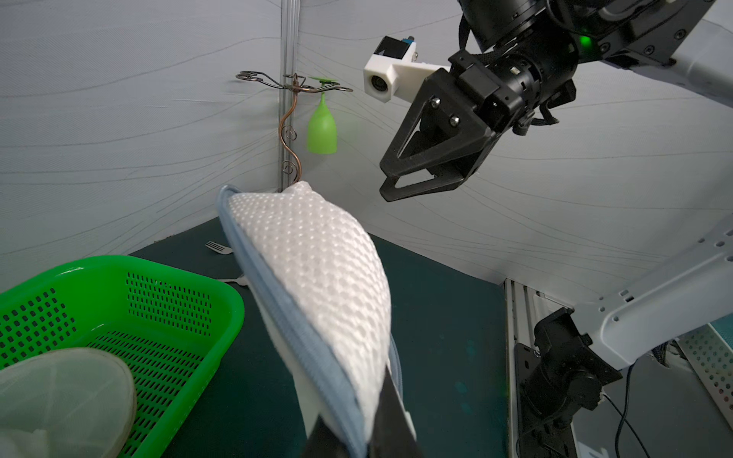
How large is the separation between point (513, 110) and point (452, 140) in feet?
0.135

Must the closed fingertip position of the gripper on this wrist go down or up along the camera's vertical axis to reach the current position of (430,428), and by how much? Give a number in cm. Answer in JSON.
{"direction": "down", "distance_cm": 21.1}

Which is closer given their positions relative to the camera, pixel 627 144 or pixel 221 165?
pixel 627 144

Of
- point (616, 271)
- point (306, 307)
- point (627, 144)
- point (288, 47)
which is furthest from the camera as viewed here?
point (288, 47)

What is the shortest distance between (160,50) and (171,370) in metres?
0.504

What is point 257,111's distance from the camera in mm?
708

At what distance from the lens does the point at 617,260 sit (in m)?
0.553

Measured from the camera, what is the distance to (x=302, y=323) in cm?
6.5

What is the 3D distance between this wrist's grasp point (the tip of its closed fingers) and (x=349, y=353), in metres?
0.038

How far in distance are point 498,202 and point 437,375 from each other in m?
0.398

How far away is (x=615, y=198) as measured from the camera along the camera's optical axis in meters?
0.519

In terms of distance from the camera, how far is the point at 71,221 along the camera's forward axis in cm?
43.6

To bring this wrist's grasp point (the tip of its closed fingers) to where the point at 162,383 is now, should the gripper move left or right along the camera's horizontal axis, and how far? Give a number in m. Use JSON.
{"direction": "left", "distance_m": 0.255}

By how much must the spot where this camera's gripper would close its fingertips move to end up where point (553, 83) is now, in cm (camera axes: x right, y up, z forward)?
(14.8, 15.0, 10.3)

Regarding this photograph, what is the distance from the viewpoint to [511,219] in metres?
0.616

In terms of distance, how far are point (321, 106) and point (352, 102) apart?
9.0 centimetres

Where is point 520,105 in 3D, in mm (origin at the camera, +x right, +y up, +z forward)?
(106, 73, 173)

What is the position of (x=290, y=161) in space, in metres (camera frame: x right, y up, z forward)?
(-0.232, 0.181, 0.833)

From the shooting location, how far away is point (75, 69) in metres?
0.381

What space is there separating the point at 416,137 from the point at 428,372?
1.181 feet

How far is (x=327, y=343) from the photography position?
6.3 cm

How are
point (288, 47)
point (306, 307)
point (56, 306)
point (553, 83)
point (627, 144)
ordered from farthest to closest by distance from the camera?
point (288, 47), point (627, 144), point (56, 306), point (553, 83), point (306, 307)

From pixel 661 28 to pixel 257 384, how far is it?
52.0 centimetres

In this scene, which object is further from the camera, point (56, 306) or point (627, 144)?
point (627, 144)

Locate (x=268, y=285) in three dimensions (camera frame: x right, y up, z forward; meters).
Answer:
(-0.026, -0.017, 0.071)

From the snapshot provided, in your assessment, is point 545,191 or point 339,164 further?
point 339,164

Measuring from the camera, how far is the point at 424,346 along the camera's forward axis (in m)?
0.452
